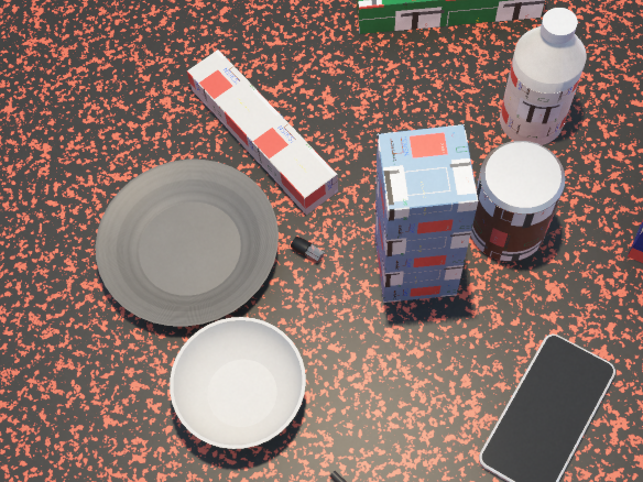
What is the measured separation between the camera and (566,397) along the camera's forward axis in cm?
89.0

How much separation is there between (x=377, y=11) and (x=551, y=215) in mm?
308

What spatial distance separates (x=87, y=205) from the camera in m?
1.004

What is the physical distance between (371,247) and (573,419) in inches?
9.85

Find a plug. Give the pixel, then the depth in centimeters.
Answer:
(306, 249), 95.8 centimeters

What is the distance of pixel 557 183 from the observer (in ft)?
2.850

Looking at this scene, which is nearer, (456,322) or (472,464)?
(472,464)

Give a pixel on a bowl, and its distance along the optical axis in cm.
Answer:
(237,382), 91.2 cm

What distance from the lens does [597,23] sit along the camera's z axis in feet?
3.518

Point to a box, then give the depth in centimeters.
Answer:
(423,211), 77.5 centimeters

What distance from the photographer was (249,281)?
37.10 inches

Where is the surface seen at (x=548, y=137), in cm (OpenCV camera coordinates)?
(22.9, -10.5, 100.0)

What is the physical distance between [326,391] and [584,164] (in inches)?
13.79

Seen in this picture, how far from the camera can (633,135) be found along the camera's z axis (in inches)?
39.83

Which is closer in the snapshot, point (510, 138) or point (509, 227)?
point (509, 227)

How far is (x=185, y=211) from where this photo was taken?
99.1 cm

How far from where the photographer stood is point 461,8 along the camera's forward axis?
1.053 meters

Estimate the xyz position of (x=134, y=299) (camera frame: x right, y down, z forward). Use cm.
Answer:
(-18.1, 5.7, 93.8)

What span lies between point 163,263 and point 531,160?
0.367m
